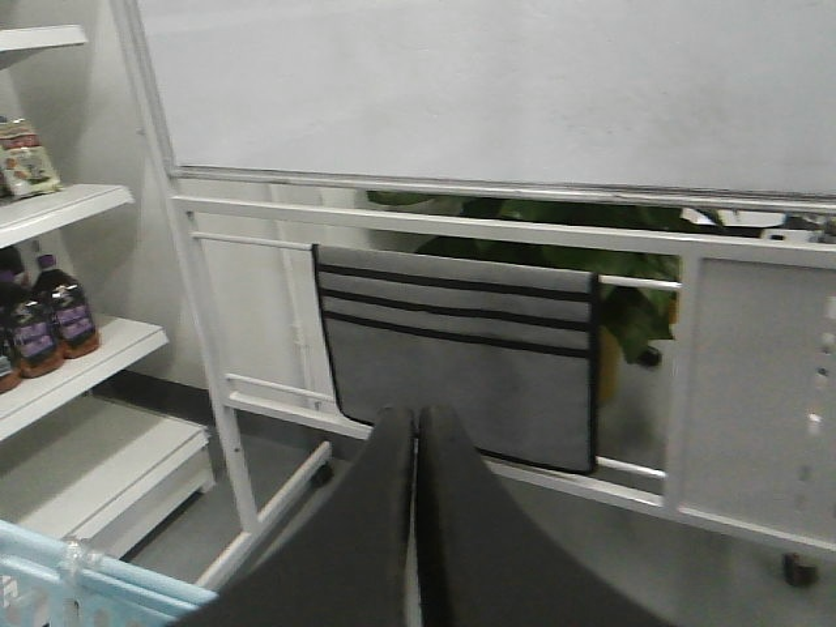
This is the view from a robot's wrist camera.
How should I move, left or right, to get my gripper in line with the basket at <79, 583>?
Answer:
I'd say left.
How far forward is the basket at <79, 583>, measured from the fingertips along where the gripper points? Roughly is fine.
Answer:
14 cm in the pointing direction.
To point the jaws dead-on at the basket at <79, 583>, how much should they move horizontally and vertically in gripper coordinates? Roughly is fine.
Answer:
Move 16 cm left and 16 cm down.
